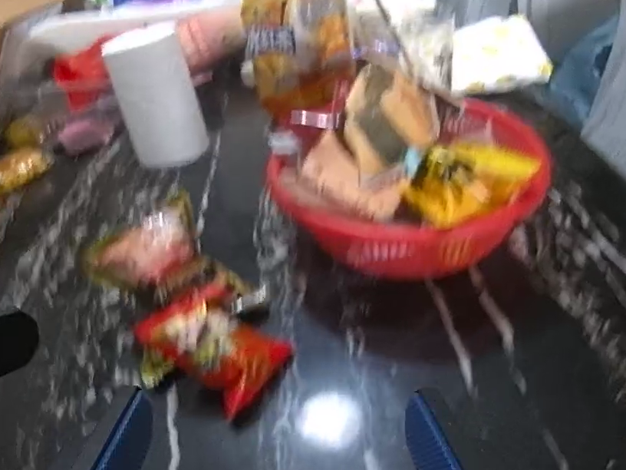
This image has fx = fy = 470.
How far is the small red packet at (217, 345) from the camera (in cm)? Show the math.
Actual span ≈ 6.4 cm
Opposite edges: (170, 305), (265, 387)
Span in pixels = √((265 - 170)² + (387 - 305)²) = 125 px
Distance = focal length × actual span / span in pixels = 470 × 6.4 / 125 = 24.1 cm
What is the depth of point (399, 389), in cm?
22.5
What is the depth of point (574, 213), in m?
0.294
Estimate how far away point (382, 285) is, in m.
0.280
